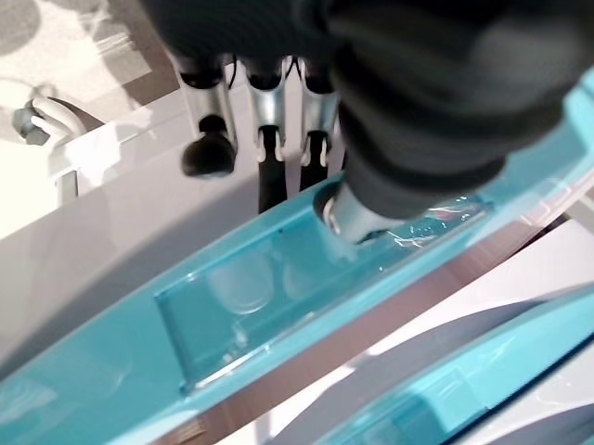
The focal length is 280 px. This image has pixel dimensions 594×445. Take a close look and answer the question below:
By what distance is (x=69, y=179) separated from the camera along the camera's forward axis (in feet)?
1.26

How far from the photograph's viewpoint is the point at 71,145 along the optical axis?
43.0 cm

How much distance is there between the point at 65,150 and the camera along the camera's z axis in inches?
16.63

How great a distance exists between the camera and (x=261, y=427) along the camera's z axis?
0.17m
